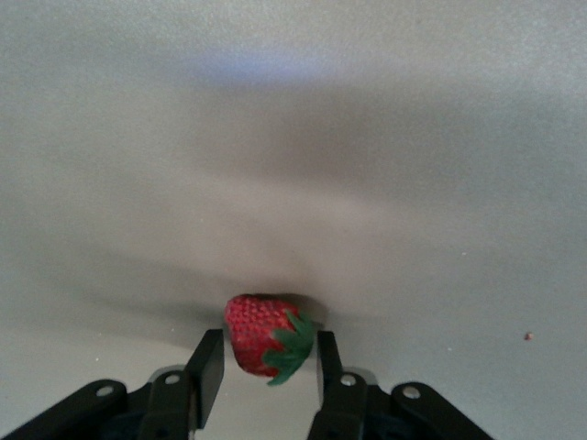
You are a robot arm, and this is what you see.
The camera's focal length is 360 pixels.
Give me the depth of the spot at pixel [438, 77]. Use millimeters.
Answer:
I'd say 112 millimeters.
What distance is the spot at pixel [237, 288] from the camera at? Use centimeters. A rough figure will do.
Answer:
The camera is 15 centimeters from the spot at pixel [237, 288].
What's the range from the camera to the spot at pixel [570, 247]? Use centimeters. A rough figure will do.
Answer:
I'd say 14 centimeters.
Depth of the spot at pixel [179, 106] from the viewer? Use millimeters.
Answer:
The depth is 121 millimeters.
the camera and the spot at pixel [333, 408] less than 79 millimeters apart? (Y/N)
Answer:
N
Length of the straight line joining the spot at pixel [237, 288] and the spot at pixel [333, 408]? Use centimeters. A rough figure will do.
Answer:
Around 7 centimeters, point to point.
